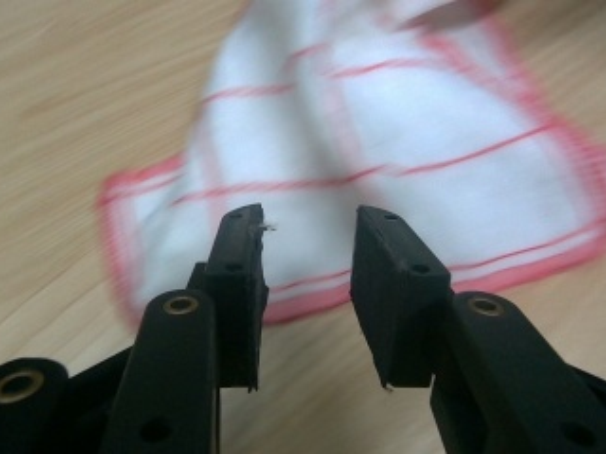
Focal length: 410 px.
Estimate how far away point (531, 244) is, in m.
0.148
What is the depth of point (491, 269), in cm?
14.4
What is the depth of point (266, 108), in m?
0.185
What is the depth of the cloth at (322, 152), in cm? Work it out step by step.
Actual size ≈ 19.7 cm
Endpoints: (104, 183), (558, 120)
Size in pixels = √((558 - 104)² + (183 - 120)²) = 458 px
Distance = focal length · actual size / size in pixels = 410 · 19.7 / 458 = 17.6 cm
